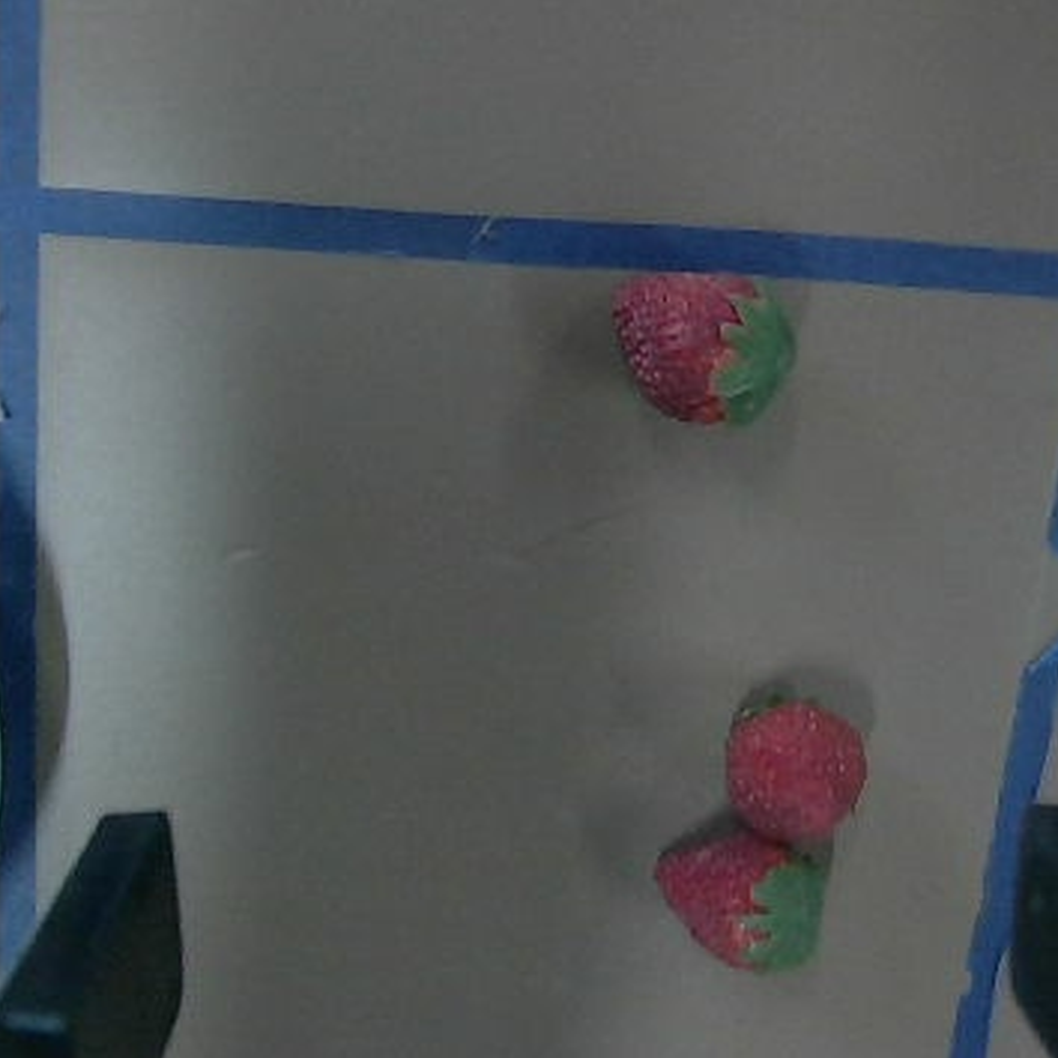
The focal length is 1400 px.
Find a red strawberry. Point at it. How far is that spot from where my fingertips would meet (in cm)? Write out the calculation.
Where the fingertips would meet: pixel (591, 851), depth ≈ 15.9 cm
Red strawberry: pixel (709, 345), depth ≈ 27.4 cm
Forward = object depth − fingertip depth = 27.4 − 15.9 = 11.5 cm
Right of the fingertips ≈ 3.1 cm
Down from the fingertips ≈ -7.1 cm
Straight-line distance = √(forward² + right² + down²) = √(11.5² + 3.1² + (-7.1)²) = 13.9 cm
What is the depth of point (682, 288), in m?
0.281
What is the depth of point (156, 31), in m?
0.285
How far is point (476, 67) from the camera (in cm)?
28.8
